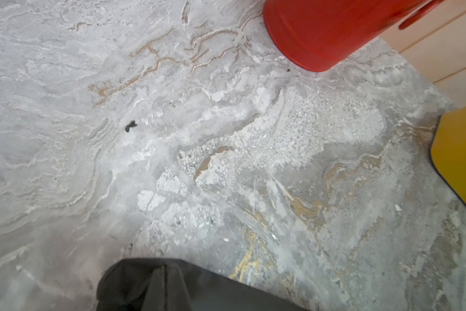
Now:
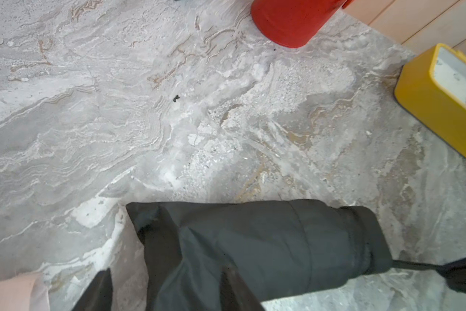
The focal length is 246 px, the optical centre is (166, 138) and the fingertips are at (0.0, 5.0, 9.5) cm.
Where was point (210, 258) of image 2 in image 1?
out of view
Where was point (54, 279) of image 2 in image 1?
out of view
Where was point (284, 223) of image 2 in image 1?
out of view
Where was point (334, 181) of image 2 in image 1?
[350, 285]
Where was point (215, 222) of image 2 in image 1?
out of view
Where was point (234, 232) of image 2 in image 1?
out of view
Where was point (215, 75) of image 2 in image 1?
[199, 96]
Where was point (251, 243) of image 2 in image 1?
out of view
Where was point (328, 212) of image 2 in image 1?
out of view
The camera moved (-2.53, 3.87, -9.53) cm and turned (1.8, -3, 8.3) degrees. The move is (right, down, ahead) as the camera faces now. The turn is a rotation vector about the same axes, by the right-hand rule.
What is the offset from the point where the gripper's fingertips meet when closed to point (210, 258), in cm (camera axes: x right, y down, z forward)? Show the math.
In image 1: out of view, so can't triangulate
Depth by eye ≈ 16.4 cm
Right of the camera ≈ 3.0 cm
Down from the camera ≈ 7.4 cm
From the fingertips = (right, down, depth) − fingertips = (3.0, 7.4, 16.4) − (0.0, 5.0, 9.5) = (3.0, 2.4, 6.9) cm
Between the fingers? no
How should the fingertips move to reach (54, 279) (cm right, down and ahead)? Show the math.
In image 1: out of view, so can't triangulate
Depth by eye ≈ 17.3 cm
Right of the camera ≈ -7.9 cm
Down from the camera ≈ 9.3 cm
From the fingertips = (right, down, depth) − fingertips = (-7.9, 9.3, 17.3) − (0.0, 5.0, 9.5) = (-7.9, 4.3, 7.8) cm
Between the fingers? no
